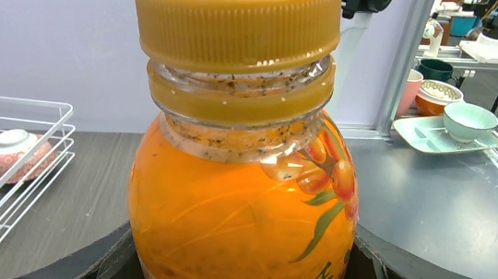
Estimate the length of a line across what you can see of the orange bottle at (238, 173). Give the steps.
Physical size: about 5.3 cm
Edge pixels: (132, 173), (353, 173)
Size in the image = 353 - 132 = 221 px
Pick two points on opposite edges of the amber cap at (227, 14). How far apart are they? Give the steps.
Physical size: about 3.5 cm
Edge pixels: (137, 14), (339, 14)
Size in the image = 339 - 137 = 202 px
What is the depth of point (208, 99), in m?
0.064
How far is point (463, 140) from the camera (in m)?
0.788
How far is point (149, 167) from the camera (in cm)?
8.1
